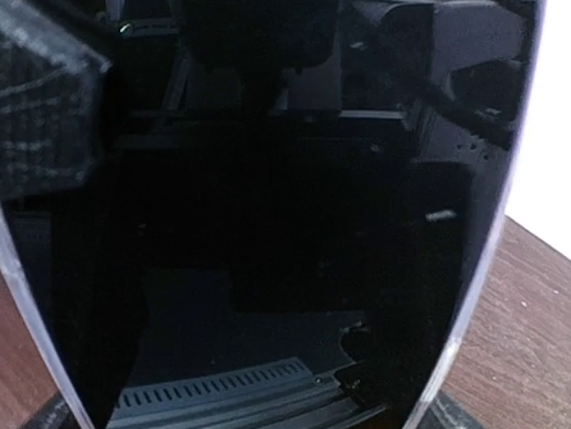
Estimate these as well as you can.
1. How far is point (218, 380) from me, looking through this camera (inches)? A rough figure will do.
3 in.
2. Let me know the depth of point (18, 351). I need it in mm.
About 292 mm from the camera.
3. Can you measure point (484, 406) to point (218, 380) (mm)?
approx 418 mm
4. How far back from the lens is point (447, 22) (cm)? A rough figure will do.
That's 5 cm.
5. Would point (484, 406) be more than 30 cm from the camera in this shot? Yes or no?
yes
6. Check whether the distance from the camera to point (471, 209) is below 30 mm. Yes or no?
no
